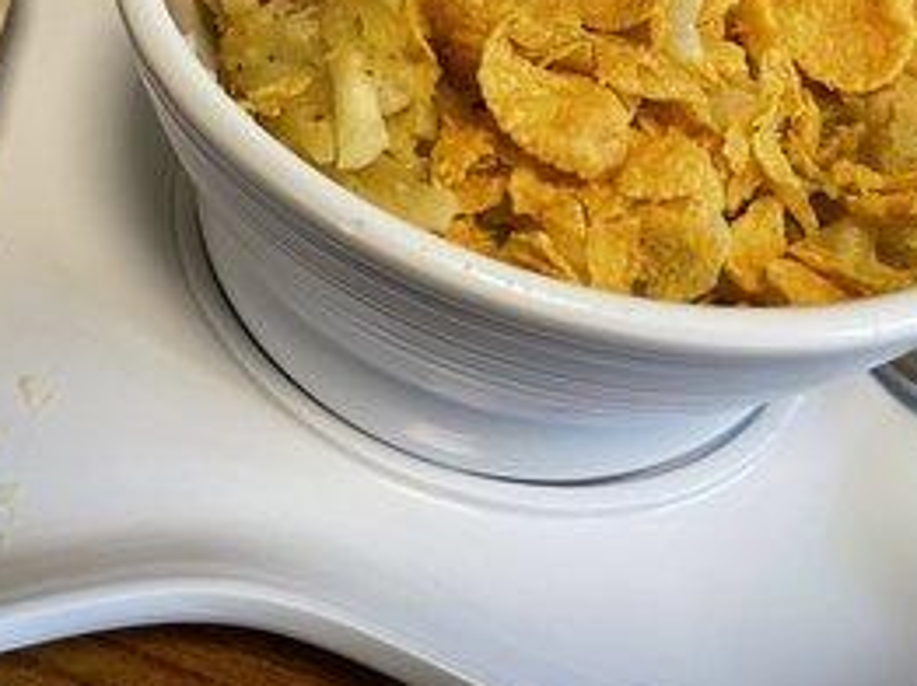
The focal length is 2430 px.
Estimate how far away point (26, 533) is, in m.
0.278
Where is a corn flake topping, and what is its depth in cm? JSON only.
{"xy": [610, 68], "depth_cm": 27.1}
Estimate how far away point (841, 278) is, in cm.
26.9
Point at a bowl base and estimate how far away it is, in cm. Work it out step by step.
Position in the image: (428, 407)
Edges: (190, 281), (708, 456)
Apparent size = √((708 − 190)² + (456 − 281)²) = 547 px
Physical size ≈ 6.5 cm
Depth = focal length × physical size ÷ apparent size = 2430 × 6.5 ÷ 547 = 28.9 cm
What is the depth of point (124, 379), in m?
0.297
